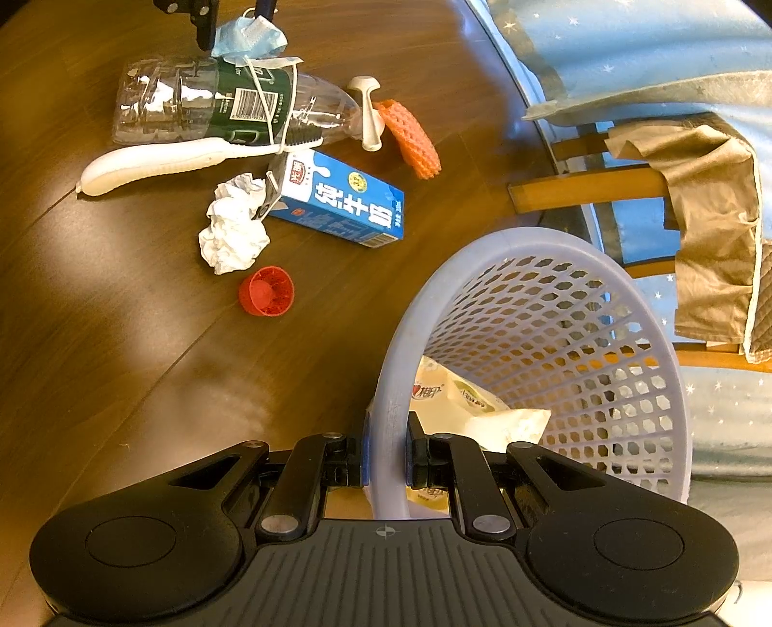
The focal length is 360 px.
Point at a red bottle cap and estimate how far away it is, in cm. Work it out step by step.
Location: (266, 293)
Edge pixels: (266, 266), (266, 316)
Apparent size = 316 − 266 = 50 px
Real size ≈ 3.5 cm
Depth = focal length × real size ÷ apparent size = 360 × 3.5 ÷ 50 = 25.2 cm
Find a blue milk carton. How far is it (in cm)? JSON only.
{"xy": [317, 192], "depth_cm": 24.4}
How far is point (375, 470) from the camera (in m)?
0.113
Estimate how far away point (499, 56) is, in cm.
58.0
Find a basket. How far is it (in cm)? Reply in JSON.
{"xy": [531, 314], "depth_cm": 22.4}
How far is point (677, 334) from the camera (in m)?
0.475
